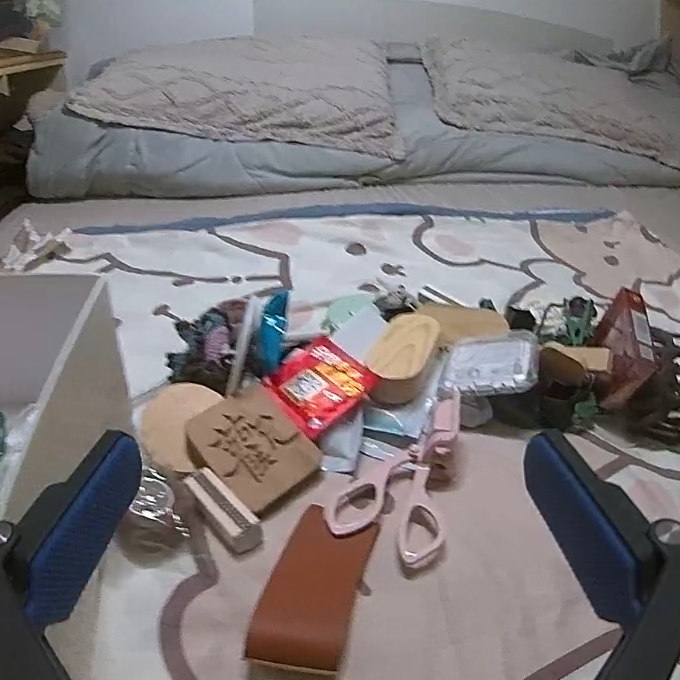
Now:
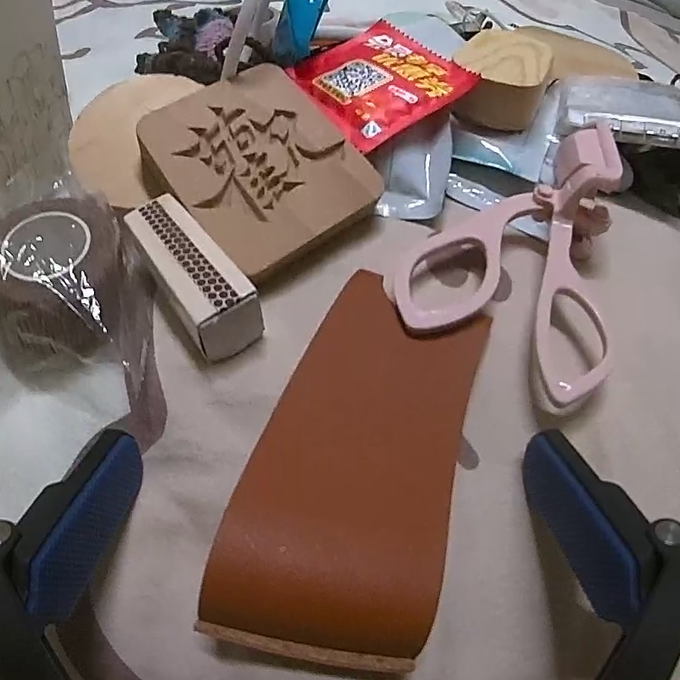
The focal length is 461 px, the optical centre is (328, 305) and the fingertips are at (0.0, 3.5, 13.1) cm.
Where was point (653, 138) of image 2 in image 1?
[499, 390]
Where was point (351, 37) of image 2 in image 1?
[304, 344]
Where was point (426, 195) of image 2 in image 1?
[348, 457]
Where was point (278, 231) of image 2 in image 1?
[267, 488]
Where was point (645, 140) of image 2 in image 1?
[494, 392]
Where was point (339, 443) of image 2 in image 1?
[300, 585]
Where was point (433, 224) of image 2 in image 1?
[352, 473]
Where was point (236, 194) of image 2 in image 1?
[243, 467]
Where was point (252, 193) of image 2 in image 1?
[252, 467]
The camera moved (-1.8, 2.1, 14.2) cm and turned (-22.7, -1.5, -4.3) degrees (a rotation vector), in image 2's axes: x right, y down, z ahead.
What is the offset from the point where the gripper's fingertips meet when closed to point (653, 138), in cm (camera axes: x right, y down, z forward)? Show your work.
Same point in image 1: (499, 390)
Lens distortion: too large to triangulate
Depth ≈ 15.5 cm
Right of the camera ≈ 14.3 cm
Down from the camera ≈ -7.3 cm
Offset = (right, down, depth) − fingertips = (14.3, -7.3, 15.5) − (0.0, 3.5, 13.1) = (14.3, -10.8, 2.4) cm
Would the fingertips close on that exact spot? no
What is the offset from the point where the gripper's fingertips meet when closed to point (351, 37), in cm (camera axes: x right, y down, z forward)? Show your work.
Same point in image 1: (304, 344)
Lens distortion: too large to triangulate
Depth ≈ 20.7 cm
Right of the camera ≈ 1.2 cm
Down from the camera ≈ -13.7 cm
Offset = (right, down, depth) − fingertips = (1.2, -13.7, 20.7) − (0.0, 3.5, 13.1) = (1.2, -17.2, 7.6) cm
Would the fingertips close on that exact spot? no
